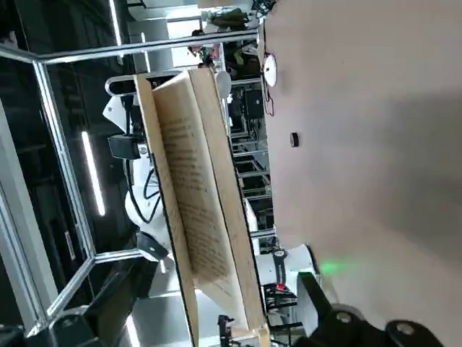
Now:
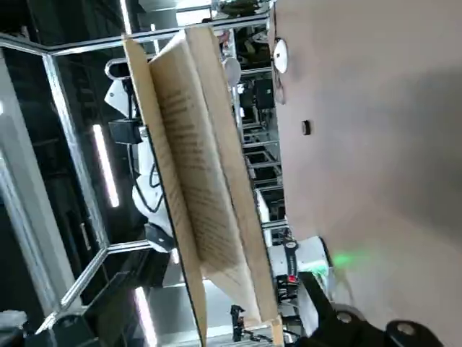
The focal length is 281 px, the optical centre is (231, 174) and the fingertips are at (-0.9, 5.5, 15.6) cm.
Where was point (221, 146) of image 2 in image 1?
[218, 170]
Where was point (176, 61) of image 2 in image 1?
[179, 94]
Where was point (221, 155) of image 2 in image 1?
[218, 178]
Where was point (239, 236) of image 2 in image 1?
[231, 250]
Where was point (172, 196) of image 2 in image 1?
[172, 215]
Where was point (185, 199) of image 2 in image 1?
[181, 216]
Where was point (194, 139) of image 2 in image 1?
[192, 163]
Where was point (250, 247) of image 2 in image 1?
[240, 260]
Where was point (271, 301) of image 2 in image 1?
[258, 310]
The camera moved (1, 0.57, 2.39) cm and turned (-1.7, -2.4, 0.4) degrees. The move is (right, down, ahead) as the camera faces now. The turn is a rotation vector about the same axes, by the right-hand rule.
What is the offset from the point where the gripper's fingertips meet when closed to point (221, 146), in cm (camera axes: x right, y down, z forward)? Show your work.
In image 1: (218, 170)
Lens distortion: small, but the parallax is too slight for a reliable depth
Depth ≈ 19.5 cm
Right of the camera = (x − centre x) × depth ÷ focal length = (221 − 231) × 19.5 ÷ 281 = -0.7 cm
Down from the camera = (y − centre y) × depth ÷ focal length = (146 − 174) × 19.5 ÷ 281 = -1.9 cm
Offset = (right, down, depth) − fingertips = (-0.7, -1.9, 19.5) − (-0.9, 5.5, 15.6) = (0.2, -7.4, 3.9) cm
Between the fingers? no
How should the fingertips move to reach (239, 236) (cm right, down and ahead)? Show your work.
In image 1: (231, 250)
Lens distortion: small
Without the rotation = (231, 250) rotated by (1.7, 2.4, -0.4) degrees = (243, 241)
Parallax in y = 241 − 236 = 5 px, too small to triangulate
Depth ≈ 20.6 cm
Right of the camera = (x − centre x) × depth ÷ focal length = (239 − 231) × 20.6 ÷ 281 = 0.6 cm
Down from the camera = (y − centre y) × depth ÷ focal length = (236 − 174) × 20.6 ÷ 281 = 4.5 cm
Offset = (right, down, depth) − fingertips = (0.6, 4.5, 20.6) − (-0.9, 5.5, 15.6) = (1.5, -1.0, 5.0) cm
Between the fingers? no
